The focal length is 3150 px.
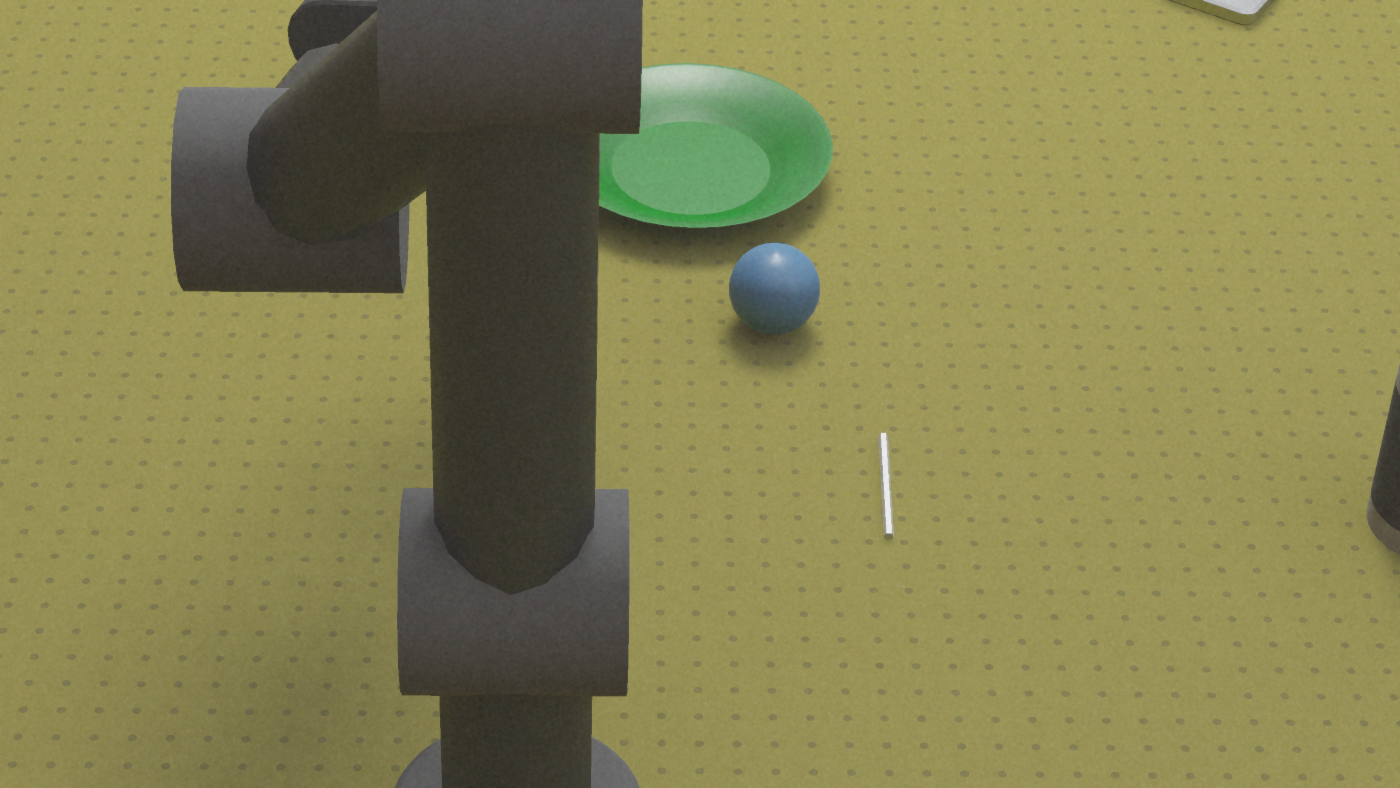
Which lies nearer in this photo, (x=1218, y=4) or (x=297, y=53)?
(x=297, y=53)

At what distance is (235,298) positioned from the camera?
181.9 centimetres

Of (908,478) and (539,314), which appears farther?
(908,478)

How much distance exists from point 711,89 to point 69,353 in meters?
0.445

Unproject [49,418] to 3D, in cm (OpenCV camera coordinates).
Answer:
(-35.7, 1.3, 173.2)

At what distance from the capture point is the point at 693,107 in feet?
6.453

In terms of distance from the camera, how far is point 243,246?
1380 millimetres

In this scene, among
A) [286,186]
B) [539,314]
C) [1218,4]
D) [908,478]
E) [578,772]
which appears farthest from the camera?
[1218,4]

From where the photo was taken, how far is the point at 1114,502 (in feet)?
5.601

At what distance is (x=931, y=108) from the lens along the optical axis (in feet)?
6.525

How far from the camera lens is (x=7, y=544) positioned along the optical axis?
5.425 feet

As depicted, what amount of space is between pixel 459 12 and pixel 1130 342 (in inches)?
28.87

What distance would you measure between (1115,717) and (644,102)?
1.863ft

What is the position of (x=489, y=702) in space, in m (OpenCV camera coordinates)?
(-0.093, 0.136, 1.386)

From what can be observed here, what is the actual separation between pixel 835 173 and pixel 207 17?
431 mm

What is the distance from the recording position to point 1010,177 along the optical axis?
1.935 meters

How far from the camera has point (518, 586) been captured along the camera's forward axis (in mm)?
1342

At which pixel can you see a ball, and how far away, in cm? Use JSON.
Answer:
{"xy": [774, 288], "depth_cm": 177.3}
